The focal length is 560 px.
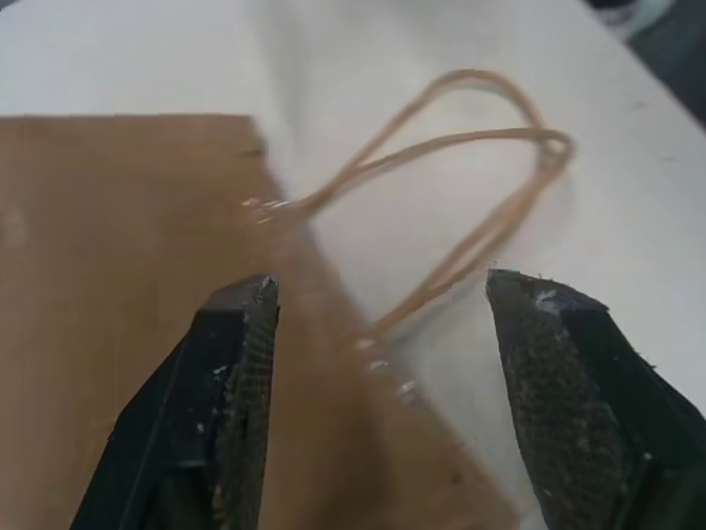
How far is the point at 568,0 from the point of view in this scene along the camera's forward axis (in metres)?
0.200

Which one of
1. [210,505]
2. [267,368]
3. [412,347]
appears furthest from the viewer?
[412,347]

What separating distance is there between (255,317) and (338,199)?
12.8cm

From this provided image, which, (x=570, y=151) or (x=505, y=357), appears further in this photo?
(x=570, y=151)

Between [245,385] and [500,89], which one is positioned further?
[500,89]

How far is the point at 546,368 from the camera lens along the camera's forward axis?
78 millimetres

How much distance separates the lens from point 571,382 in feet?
0.233

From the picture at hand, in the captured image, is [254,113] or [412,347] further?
[254,113]

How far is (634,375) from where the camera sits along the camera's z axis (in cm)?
6.7

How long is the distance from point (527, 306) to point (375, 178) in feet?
0.406

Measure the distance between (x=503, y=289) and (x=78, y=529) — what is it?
2.74 inches

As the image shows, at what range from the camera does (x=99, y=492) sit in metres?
0.060

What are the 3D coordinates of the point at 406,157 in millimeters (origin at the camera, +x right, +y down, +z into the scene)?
(19, -39, 199)

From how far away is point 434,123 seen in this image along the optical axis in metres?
0.201

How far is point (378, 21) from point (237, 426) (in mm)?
214

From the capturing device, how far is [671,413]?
0.064 metres

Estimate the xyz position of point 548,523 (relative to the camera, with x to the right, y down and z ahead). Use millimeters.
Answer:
(27, 35, 78)

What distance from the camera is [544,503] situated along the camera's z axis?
0.079 metres

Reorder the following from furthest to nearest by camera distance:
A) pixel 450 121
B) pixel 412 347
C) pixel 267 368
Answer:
pixel 450 121, pixel 412 347, pixel 267 368

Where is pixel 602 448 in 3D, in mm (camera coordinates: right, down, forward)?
(29, 21, 66)

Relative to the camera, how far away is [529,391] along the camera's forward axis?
0.275 ft

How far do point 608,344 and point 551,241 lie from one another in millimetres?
98
